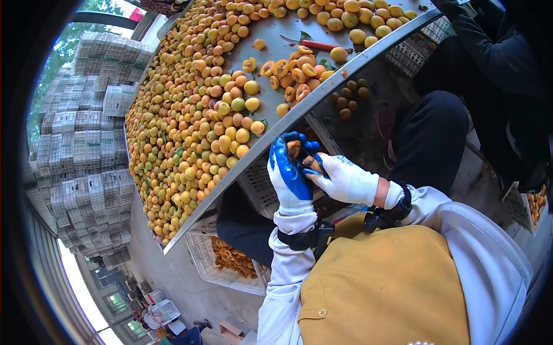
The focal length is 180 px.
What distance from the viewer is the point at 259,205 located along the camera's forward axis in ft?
2.176

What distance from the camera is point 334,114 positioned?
745 millimetres

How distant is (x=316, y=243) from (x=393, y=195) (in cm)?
17.3

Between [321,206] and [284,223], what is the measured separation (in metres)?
0.545

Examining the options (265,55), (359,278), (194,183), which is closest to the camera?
(359,278)

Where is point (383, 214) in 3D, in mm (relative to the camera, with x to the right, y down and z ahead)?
(167, 72, 282)

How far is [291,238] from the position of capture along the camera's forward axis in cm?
31.6

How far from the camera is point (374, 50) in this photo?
0.900ft

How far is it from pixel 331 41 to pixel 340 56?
0.244 feet

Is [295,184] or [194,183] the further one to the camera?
[194,183]

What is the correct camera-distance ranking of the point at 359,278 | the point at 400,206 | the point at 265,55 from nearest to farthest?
the point at 359,278
the point at 400,206
the point at 265,55

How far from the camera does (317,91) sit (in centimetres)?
33.7

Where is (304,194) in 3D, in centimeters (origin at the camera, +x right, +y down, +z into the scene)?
(2.4, 3.7, 31.4)

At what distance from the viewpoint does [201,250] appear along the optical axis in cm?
96.4

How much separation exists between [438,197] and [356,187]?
0.589 ft

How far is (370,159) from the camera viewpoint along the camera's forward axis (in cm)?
72.5

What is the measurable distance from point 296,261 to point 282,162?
0.197 meters

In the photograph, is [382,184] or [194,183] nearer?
[382,184]

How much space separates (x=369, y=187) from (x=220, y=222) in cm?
47.1

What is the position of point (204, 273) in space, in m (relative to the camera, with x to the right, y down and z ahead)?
(-0.560, 0.646, 0.919)

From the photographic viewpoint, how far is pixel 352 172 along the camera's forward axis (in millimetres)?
285

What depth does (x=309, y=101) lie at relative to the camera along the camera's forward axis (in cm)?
34.6

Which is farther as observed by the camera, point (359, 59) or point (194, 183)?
point (194, 183)
